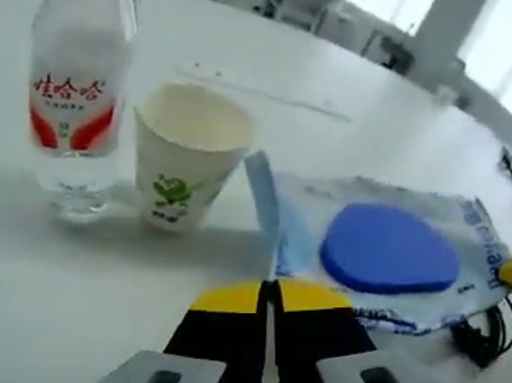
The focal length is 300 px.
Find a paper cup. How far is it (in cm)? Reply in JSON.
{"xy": [187, 154], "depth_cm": 15.0}
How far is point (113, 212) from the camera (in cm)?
18.9
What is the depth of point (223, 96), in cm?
19.9
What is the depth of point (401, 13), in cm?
308.8
